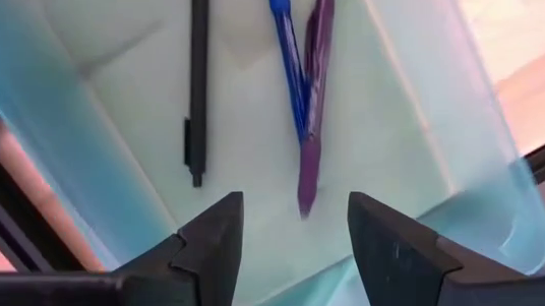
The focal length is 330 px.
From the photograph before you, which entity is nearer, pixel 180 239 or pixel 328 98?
pixel 180 239

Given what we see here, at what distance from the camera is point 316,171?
0.670 feet

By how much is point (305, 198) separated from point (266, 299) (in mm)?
83

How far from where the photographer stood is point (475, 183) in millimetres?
216

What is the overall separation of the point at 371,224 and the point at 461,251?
2.3cm

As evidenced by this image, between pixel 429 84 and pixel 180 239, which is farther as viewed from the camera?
pixel 429 84

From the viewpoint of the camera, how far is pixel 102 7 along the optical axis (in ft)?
0.62

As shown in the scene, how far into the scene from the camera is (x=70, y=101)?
196 millimetres

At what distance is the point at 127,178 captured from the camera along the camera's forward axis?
211mm

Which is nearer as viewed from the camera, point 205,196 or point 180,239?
point 180,239

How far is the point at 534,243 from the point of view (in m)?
0.15

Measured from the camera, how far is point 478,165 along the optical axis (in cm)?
21.3

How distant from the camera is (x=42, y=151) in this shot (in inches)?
6.13

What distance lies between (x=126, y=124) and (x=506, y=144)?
24.3 centimetres

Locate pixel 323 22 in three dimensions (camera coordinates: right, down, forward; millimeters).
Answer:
(29, -74, 188)

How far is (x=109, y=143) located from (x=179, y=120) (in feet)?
0.15

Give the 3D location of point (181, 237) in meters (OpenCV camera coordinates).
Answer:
(-0.020, 0.018, 0.072)
